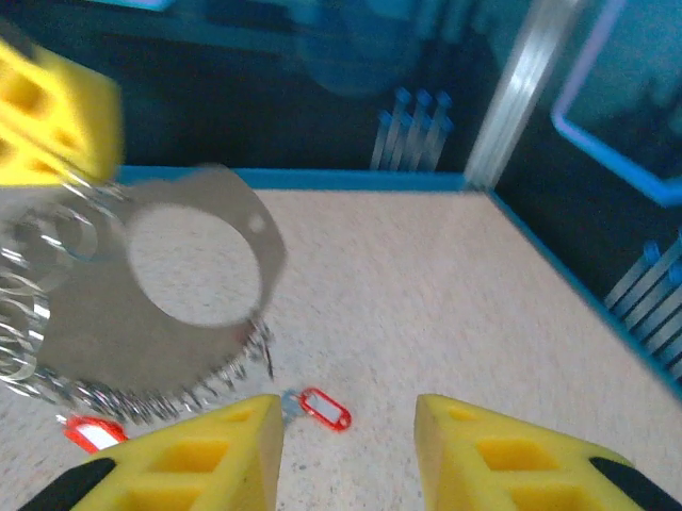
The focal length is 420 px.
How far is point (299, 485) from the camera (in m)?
0.31
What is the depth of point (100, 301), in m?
0.15
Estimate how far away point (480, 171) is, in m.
0.77
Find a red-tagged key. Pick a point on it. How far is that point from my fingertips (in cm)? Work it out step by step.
Where the fingertips would meet: pixel (348, 414), depth ≈ 9.3 cm
Red-tagged key: pixel (313, 399), depth ≈ 35.8 cm
Forward = object depth - fingertip depth = 35.8 - 9.3 = 26.5 cm
Right of the fingertips ≈ -2.6 cm
Down from the fingertips ≈ 8.6 cm
Distance = √(forward² + right² + down²) = √(26.5² + (-2.6)² + 8.6²) = 28.0 cm
